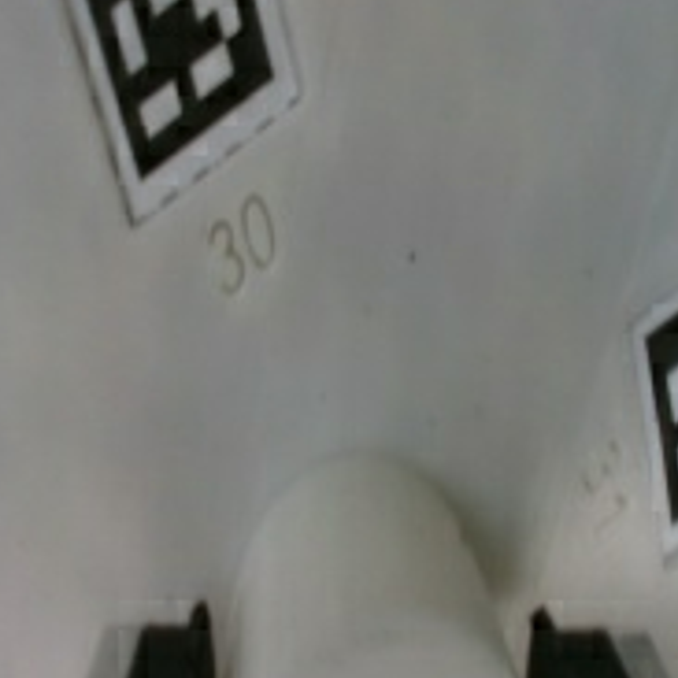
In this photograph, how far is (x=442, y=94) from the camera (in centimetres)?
8.2

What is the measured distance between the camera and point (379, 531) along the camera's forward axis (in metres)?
0.070

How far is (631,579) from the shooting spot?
0.313ft

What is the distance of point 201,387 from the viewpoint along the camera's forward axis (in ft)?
0.280

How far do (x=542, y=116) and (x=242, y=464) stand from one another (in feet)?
0.171

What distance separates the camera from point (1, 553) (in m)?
0.086

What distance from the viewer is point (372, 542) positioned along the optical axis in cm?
6.8

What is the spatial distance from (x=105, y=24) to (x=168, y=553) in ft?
0.143

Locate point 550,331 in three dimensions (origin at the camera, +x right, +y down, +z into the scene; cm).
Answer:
(3.2, -0.1, 8.9)

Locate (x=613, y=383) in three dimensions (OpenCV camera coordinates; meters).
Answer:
(0.042, 0.004, 0.091)

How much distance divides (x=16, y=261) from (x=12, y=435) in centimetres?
1.4

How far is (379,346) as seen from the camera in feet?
0.285

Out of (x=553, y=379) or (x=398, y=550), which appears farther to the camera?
(x=553, y=379)

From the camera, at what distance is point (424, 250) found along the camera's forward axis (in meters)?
0.085

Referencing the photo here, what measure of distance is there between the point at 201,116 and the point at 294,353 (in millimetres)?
23

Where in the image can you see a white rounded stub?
(364, 598)
